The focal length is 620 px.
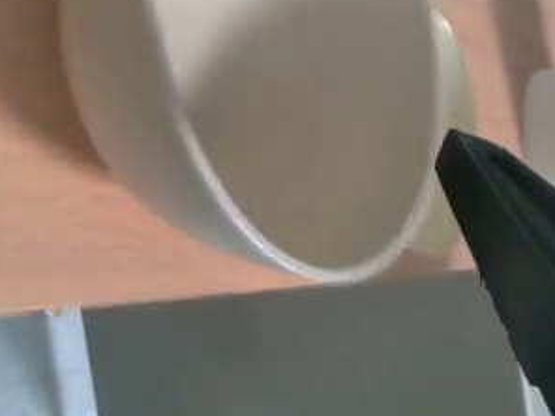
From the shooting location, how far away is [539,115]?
596 millimetres

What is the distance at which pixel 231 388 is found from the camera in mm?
757

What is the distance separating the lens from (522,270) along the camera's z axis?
0.352 ft

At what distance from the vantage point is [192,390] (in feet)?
2.631

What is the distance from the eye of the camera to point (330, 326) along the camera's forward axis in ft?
2.177

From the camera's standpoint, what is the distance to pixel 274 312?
2.316 feet

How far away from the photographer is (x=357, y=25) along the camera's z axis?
0.795ft

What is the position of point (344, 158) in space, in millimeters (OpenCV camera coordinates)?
(24, -19, 238)

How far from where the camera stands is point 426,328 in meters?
0.602

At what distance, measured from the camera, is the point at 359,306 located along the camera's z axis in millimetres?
643
